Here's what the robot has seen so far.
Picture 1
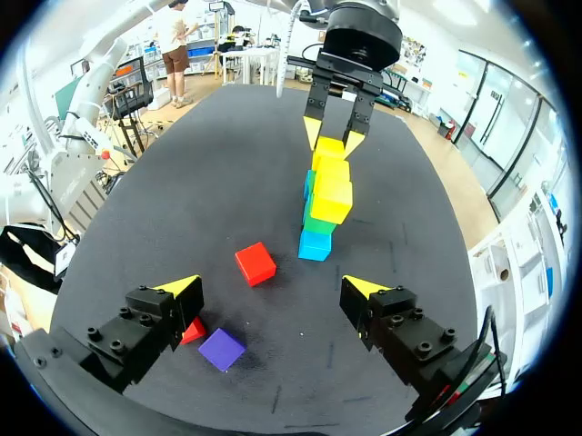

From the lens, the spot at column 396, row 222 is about 10.0 inches away.
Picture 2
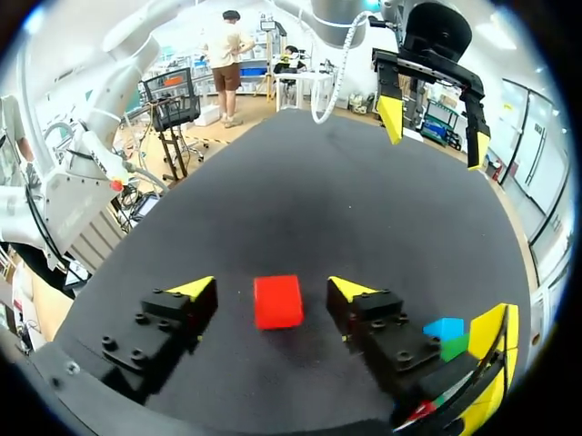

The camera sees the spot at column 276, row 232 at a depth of 7.4 inches.
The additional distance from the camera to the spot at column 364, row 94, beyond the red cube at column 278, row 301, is 110.7 inches.
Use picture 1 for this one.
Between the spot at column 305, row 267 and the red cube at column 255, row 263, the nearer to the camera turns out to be the red cube at column 255, row 263.
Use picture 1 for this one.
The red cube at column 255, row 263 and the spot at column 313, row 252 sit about 2.5 inches from each other.
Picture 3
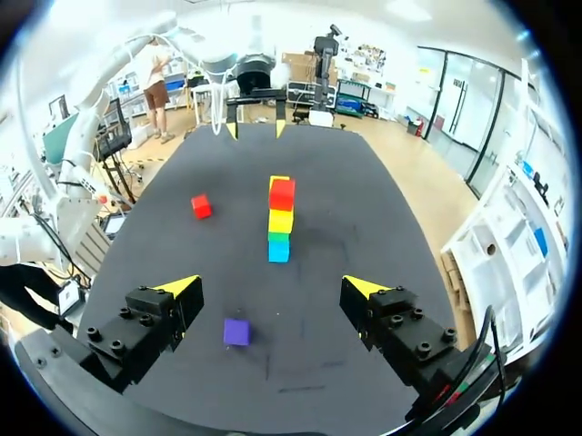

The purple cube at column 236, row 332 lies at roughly 7.5 inches from the camera.
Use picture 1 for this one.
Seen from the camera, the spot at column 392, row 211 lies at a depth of 10.6 inches.
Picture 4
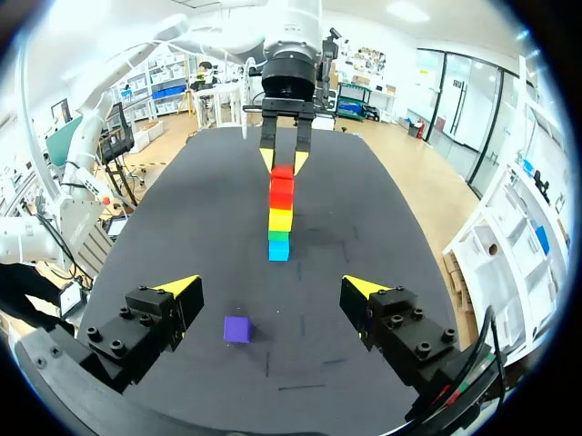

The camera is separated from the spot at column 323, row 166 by 20.4 inches.
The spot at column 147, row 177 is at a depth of 71.7 inches.
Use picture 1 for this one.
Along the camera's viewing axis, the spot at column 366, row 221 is 9.9 inches out.
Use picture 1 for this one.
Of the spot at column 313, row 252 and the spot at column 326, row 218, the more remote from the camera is the spot at column 313, row 252.
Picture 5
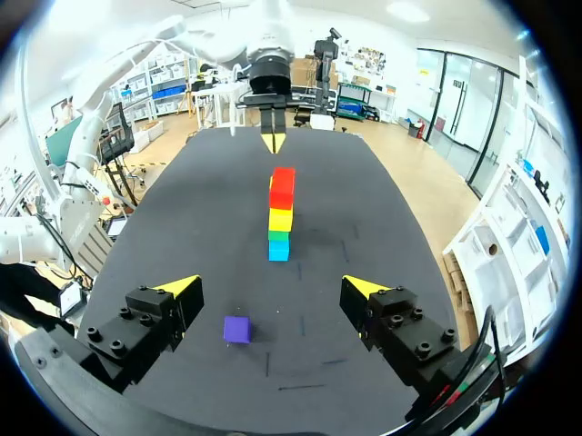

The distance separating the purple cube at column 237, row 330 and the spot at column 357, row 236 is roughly 10.3 inches.
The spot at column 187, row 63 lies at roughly 105.4 inches from the camera.
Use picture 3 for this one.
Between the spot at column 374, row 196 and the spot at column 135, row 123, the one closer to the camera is the spot at column 374, row 196.
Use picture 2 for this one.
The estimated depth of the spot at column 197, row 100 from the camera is 58.3 inches.
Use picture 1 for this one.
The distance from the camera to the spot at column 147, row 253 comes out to 7.8 inches.
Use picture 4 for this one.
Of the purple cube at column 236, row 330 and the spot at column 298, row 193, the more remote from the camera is the spot at column 298, row 193.
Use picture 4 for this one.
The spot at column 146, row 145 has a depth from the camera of 97.2 inches.
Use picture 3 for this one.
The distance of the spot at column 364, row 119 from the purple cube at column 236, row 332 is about 165.0 inches.
